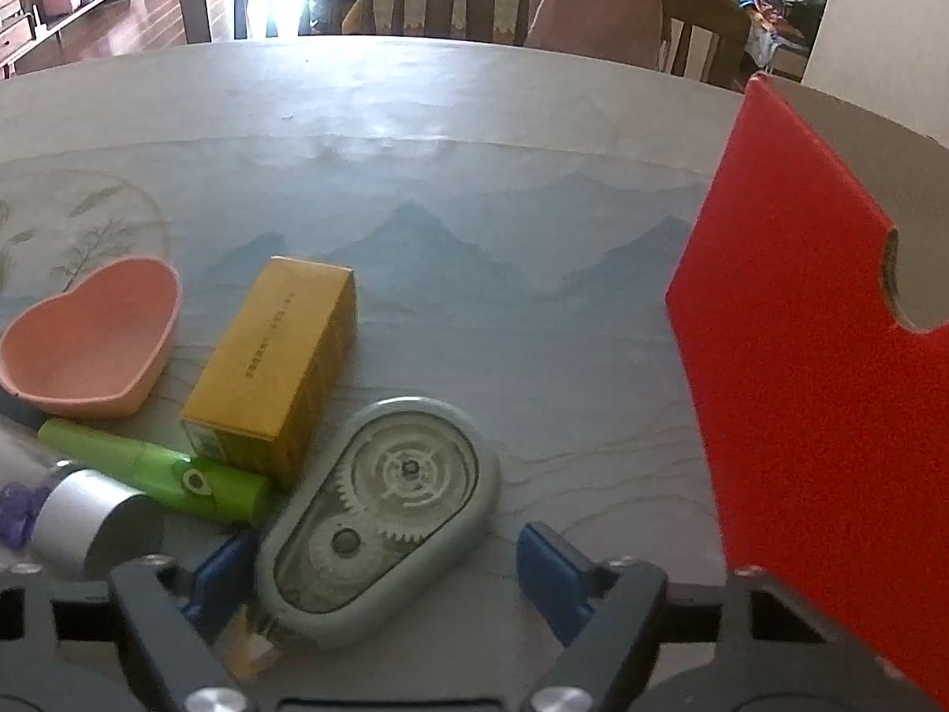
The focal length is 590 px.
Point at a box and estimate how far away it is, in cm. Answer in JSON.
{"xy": [256, 402], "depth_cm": 15.5}
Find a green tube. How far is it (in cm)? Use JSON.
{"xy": [204, 487], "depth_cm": 15.4}
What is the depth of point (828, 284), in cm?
11.5
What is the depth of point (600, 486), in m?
0.18
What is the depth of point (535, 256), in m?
0.24
